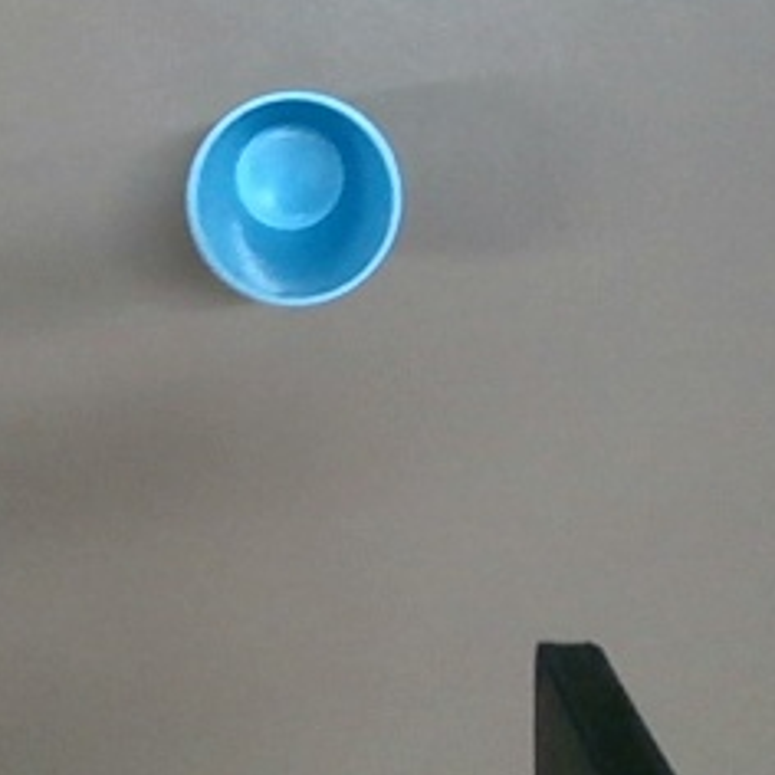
Does the light blue cup stretch wider than 8 inches?
Nope
How much distance separates the camera from the light blue cup? (in inches) Tell me briefly.
Around 22.3 inches.
